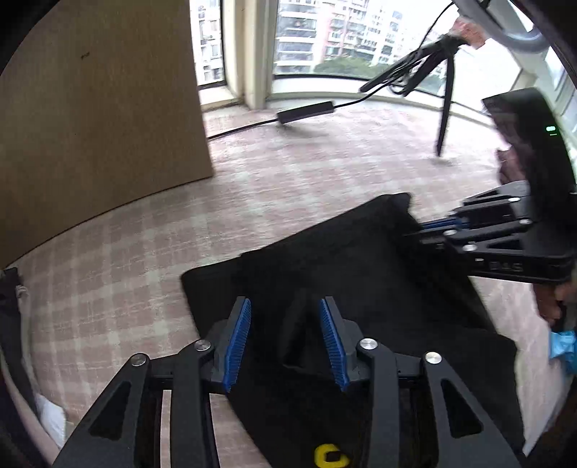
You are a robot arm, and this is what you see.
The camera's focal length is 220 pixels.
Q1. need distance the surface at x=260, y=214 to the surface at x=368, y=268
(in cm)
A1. 9.3 cm

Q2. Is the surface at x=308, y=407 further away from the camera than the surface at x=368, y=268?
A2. No

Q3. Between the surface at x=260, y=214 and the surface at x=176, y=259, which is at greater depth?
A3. The surface at x=260, y=214

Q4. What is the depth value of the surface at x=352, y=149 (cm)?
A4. 22.0 cm

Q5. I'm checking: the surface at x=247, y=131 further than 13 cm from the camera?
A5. Yes

